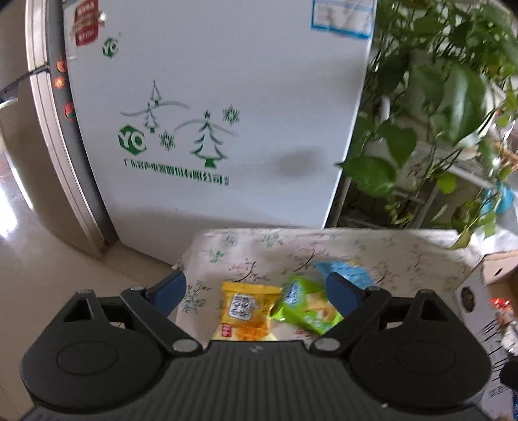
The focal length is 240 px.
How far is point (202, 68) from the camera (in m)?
0.25
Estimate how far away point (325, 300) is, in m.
0.25
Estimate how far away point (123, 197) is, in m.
0.46
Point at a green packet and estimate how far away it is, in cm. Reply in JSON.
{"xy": [304, 306], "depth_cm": 24.4}
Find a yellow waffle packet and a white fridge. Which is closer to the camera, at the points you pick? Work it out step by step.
Yellow waffle packet: at (247, 303), depth ≈ 24.5 cm
White fridge: at (216, 114), depth ≈ 28.6 cm
Compare the depths: 24.5 < 28.6
Answer: yellow waffle packet
